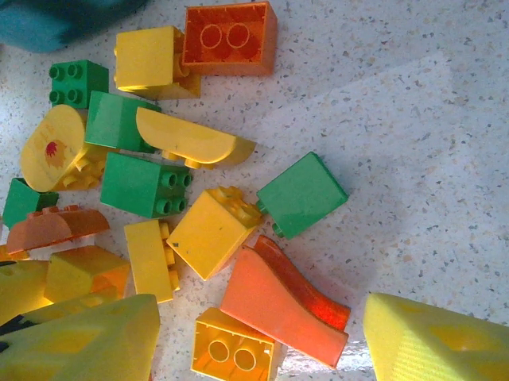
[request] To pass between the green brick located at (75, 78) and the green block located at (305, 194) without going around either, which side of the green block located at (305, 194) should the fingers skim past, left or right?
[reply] left
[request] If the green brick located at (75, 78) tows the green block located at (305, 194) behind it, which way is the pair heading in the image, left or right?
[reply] left
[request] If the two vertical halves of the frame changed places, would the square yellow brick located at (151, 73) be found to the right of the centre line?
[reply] yes
